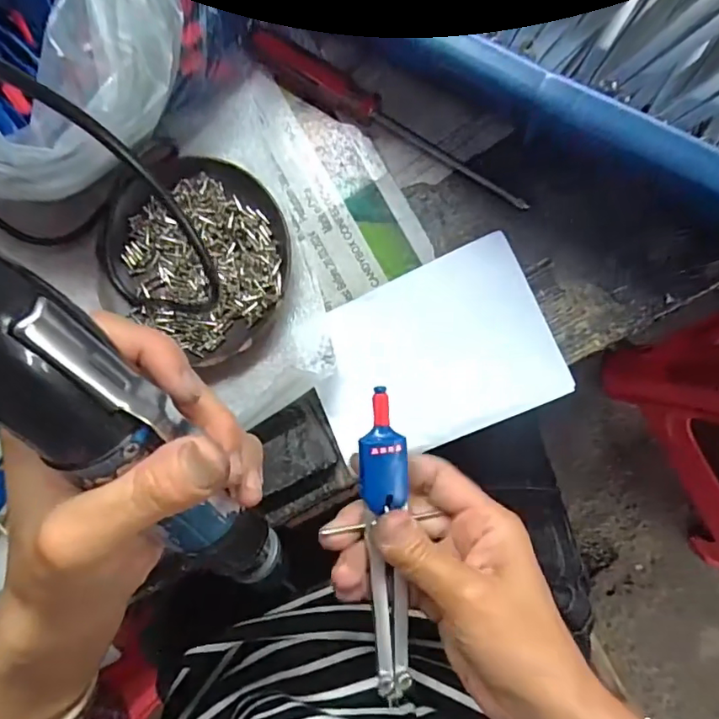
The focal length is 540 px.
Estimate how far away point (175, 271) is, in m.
0.307
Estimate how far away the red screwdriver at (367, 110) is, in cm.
30.1
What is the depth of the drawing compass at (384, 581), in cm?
25.7
